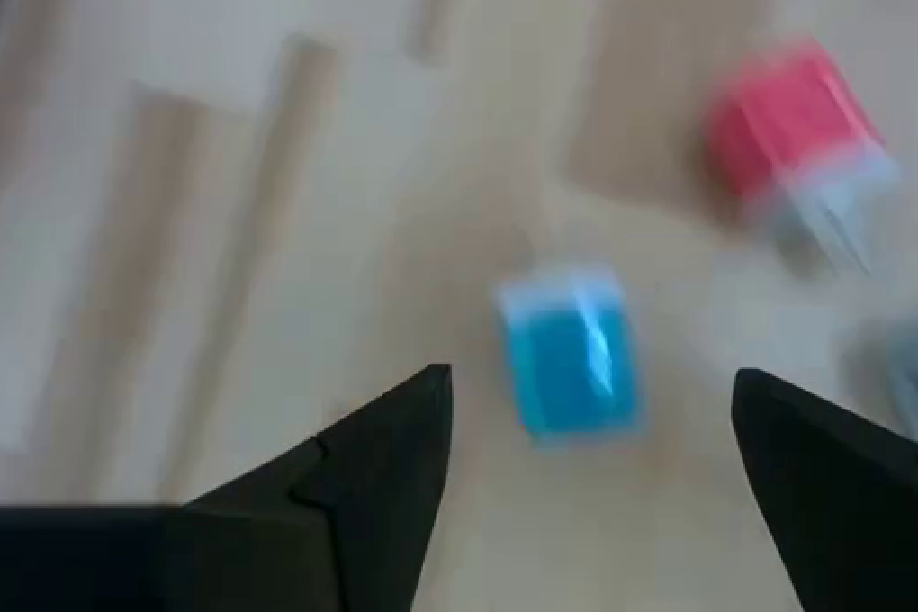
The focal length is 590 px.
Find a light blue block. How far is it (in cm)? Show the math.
Position in the image: (569, 355)
Opposite edges: (509, 363), (632, 343)
Size in the image = √((632 - 509)² + (363 - 343)²) = 125 px
Physical size ≈ 2.8 cm
Depth = focal length × physical size / size in the image = 590 × 2.8 / 125 = 13.2 cm
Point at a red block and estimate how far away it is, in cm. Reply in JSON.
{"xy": [792, 130], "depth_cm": 12.9}
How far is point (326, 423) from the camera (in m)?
0.163
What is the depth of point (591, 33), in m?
0.167
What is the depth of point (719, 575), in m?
0.150
